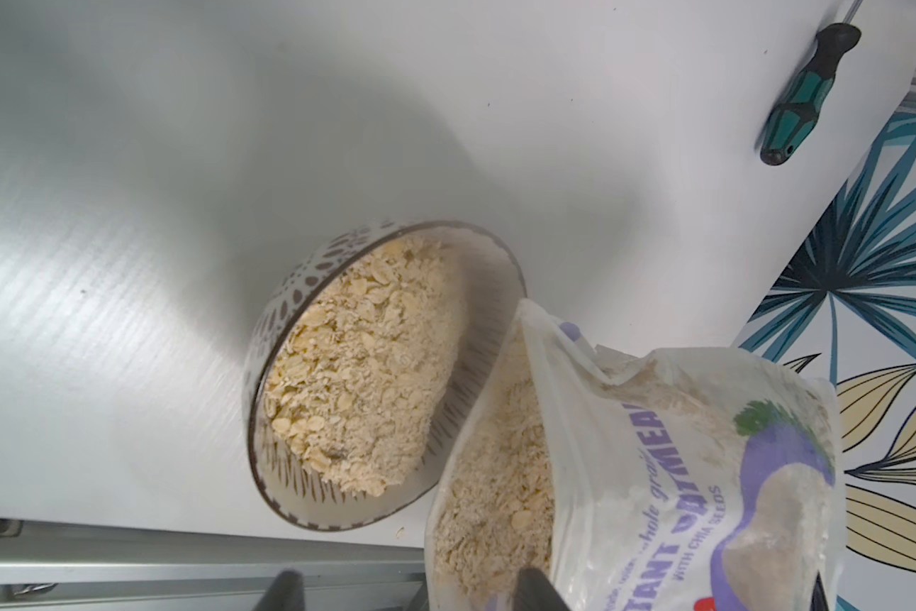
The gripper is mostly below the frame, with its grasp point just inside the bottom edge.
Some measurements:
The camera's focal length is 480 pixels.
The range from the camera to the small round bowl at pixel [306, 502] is 17 centimetres.
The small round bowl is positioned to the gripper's left.
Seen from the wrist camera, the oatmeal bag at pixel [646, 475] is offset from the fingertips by 7 centimetres right.
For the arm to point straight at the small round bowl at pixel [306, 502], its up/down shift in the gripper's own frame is 4 centimetres down.
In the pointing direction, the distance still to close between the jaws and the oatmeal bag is 4 centimetres.
